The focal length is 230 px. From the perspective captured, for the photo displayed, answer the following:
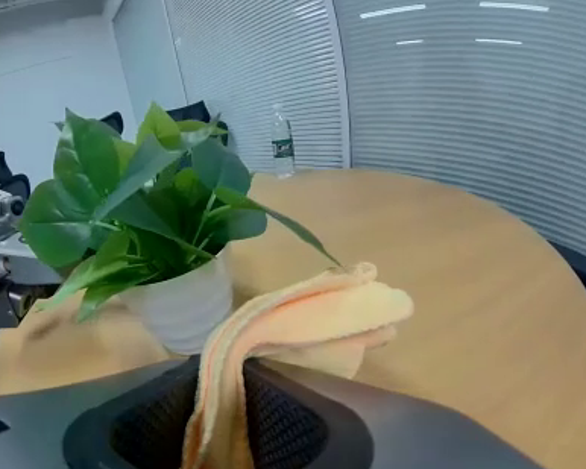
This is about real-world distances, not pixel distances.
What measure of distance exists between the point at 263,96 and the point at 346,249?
98.2 cm

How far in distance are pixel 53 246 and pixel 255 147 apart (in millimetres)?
1187

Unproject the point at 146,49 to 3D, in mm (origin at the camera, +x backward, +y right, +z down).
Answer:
(-1295, -1046, -1527)

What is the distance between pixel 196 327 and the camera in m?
0.167

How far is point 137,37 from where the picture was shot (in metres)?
1.283

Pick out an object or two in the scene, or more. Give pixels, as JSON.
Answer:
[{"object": "cloth", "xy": [222, 439]}]

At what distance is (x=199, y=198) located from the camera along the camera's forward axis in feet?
0.511

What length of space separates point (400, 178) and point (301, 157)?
1.716 ft

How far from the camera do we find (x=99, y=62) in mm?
1458

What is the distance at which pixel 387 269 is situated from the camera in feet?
0.999

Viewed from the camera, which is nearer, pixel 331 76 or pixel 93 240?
pixel 93 240

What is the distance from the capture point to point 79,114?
146.8 cm

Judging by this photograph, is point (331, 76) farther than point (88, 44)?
No

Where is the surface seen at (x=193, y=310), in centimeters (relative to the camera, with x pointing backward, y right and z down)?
(-15.8, -7.3, 5.9)

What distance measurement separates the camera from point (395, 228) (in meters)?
0.397

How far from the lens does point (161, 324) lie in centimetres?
15.2

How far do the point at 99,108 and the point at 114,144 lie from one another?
8.466 ft

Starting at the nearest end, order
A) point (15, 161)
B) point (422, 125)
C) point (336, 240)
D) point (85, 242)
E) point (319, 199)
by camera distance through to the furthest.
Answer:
point (85, 242)
point (336, 240)
point (319, 199)
point (422, 125)
point (15, 161)
